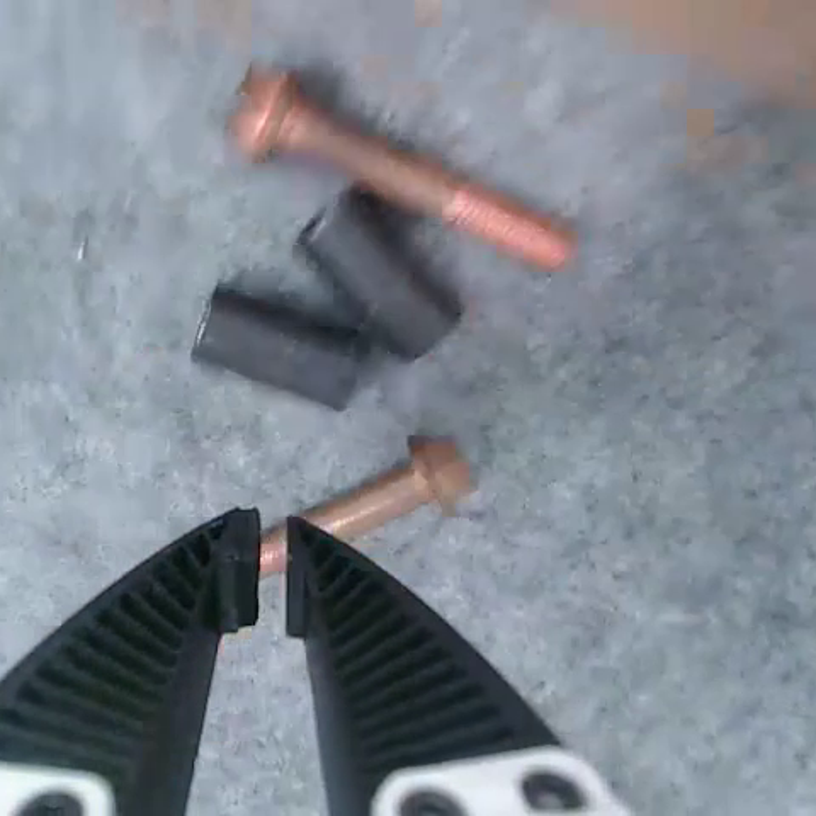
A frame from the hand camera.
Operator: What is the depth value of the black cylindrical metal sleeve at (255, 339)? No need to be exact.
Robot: Approx. 15 centimeters.
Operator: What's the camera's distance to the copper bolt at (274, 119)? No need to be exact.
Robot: Approx. 14 centimeters.
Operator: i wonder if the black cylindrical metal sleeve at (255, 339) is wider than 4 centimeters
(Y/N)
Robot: N.
